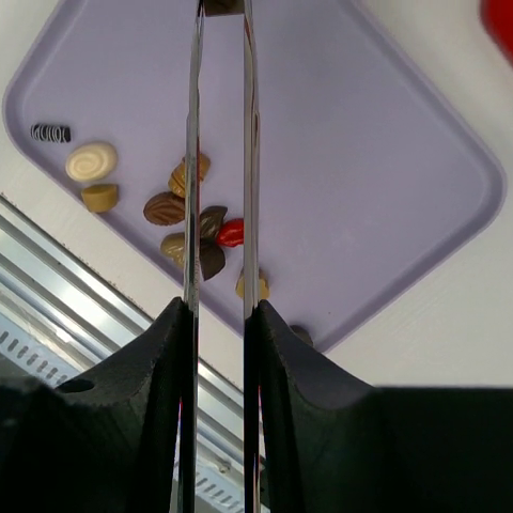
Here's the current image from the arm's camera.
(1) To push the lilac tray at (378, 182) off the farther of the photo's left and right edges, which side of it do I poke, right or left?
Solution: right
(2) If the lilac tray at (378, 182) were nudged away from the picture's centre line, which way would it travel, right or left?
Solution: right
